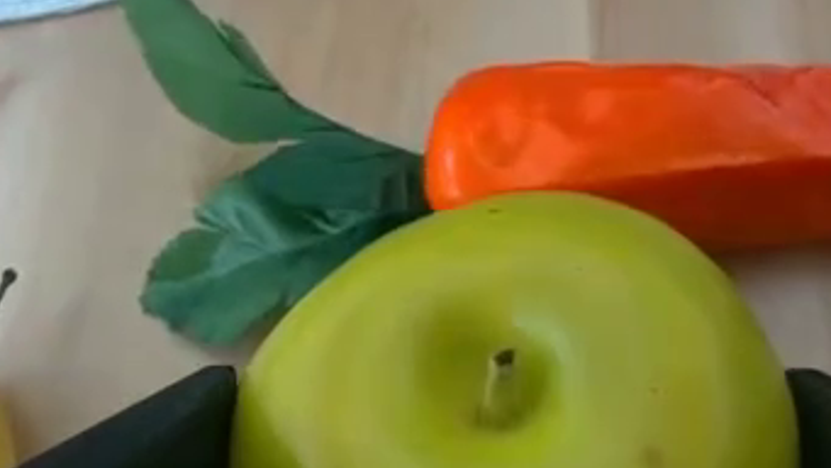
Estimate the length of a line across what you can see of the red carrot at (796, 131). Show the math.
True span ≈ 3.5 cm
Opposite edges: (796, 67), (796, 244)
Span in the image = 244 − 67 = 177 px
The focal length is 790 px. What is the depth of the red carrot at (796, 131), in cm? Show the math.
Distance = focal length × true span ÷ span in the image = 790 × 3.5 ÷ 177 = 15.6 cm
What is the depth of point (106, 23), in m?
0.217
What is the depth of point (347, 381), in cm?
9.1
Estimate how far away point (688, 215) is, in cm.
15.3
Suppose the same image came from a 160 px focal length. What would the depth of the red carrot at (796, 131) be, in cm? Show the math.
Distance = focal length × true span ÷ span in the image = 160 × 3.5 ÷ 177 = 3.2 cm
